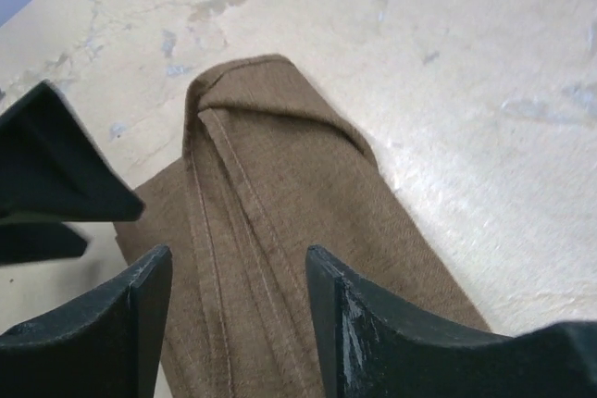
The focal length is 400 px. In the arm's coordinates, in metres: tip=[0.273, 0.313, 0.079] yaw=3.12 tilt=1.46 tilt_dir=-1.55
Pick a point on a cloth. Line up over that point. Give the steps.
Cloth: at (271, 189)
Spot straight below the gripper: (286, 302)
Gap right in the image ≈ -0.002 m
Gap up in the image ≈ 0.064 m
Image right, in the arm's axes = (cos(yaw), sin(yaw)) = (cos(3.12), sin(3.12)) = (-1.000, 0.022)
Image up, in the arm's axes = (-sin(yaw), cos(yaw)) = (-0.022, -1.000)
Move = gap right × image right + gap up × image up = -0.002 × (-1.000, 0.022) + 0.064 × (-0.022, -1.000) = (0.001, -0.064) m
Goal = tip + move = (0.273, 0.313) + (0.001, -0.064) = (0.274, 0.249) m
Length of the move = √(0.001² + (-0.064)²) = 0.064 m
Lined up to begin with (within 0.02 m)? 0.064 ≥ 0.02, so no
